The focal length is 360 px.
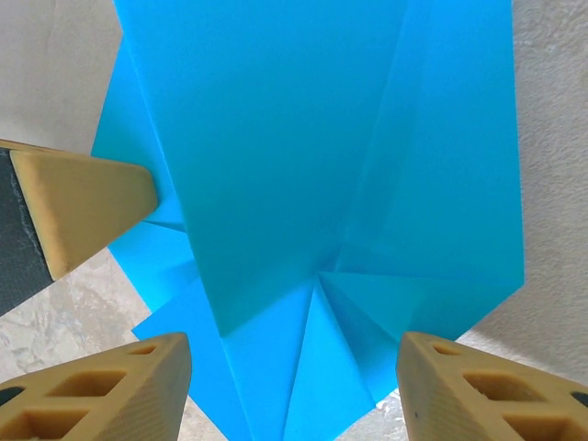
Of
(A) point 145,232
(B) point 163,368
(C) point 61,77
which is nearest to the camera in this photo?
(B) point 163,368

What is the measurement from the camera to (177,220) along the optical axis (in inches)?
4.86

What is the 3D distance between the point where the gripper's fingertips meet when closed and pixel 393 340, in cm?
2.7

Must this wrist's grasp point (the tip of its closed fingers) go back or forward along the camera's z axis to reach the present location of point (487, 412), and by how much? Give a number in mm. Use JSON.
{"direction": "back", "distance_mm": 36}

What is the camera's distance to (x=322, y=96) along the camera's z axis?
0.085m

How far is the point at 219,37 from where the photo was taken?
7.4cm

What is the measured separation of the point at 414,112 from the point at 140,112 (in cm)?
8.5

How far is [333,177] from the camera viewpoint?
9.4cm

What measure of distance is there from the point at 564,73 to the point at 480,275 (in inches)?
2.00

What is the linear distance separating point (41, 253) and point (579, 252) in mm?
136

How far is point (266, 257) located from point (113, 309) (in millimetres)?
126

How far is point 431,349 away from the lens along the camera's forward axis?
80 millimetres

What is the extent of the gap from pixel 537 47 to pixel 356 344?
8.8 cm

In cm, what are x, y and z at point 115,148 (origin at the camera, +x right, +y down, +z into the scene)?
(-6.0, -2.4, 12.2)

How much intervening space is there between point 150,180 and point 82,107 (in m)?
0.083

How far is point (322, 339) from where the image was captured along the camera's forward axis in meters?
0.108

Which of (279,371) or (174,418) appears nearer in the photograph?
(174,418)

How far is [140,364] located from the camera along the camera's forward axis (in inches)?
2.90

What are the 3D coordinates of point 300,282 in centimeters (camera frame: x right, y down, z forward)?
(0.3, 1.9, 10.5)

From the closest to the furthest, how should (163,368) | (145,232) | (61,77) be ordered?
(163,368), (145,232), (61,77)

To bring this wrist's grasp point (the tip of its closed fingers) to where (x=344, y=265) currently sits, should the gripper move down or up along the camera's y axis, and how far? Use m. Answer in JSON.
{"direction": "up", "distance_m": 0.021}

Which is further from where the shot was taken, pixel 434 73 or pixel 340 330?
pixel 340 330

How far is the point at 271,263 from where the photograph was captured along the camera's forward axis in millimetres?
100

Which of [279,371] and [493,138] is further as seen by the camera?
[279,371]

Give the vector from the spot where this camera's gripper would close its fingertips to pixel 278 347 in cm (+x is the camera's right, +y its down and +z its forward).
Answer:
(-0.5, 0.7, 1.9)

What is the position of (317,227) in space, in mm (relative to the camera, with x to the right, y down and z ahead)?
(7, 2, 98)

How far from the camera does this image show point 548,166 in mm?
88
